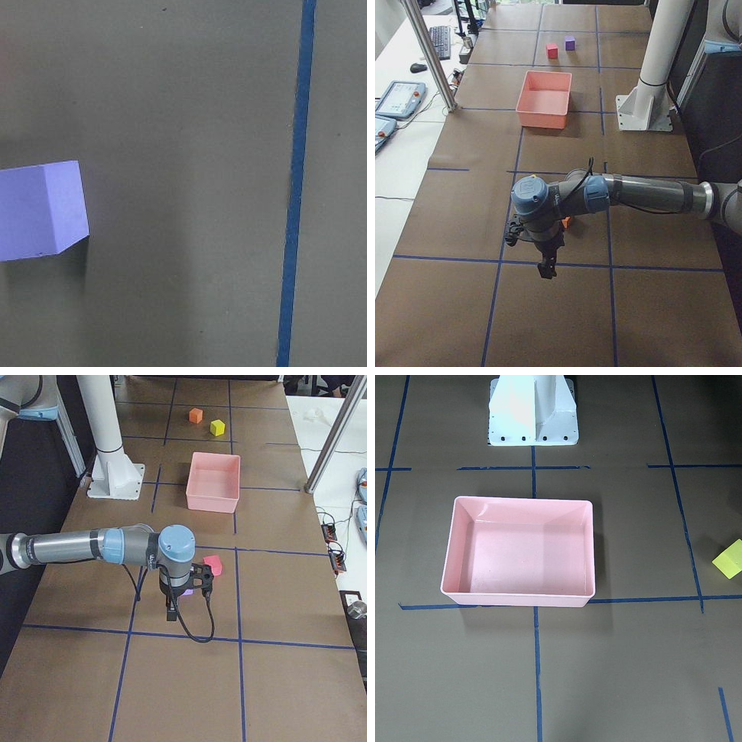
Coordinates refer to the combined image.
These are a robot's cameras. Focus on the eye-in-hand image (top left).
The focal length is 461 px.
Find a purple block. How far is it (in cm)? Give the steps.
Pixel: (18, 211)
Edges: (17, 168), (30, 259)
Apparent size = √((30 - 17)² + (259 - 168)²) = 92 px
Physical size ≈ 6.0 cm
Distance from the camera = focal length × physical size / apparent size = 461 × 6.0 / 92 = 30.1 cm
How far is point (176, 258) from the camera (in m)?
0.365
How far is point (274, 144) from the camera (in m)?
0.356
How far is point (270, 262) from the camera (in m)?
0.364
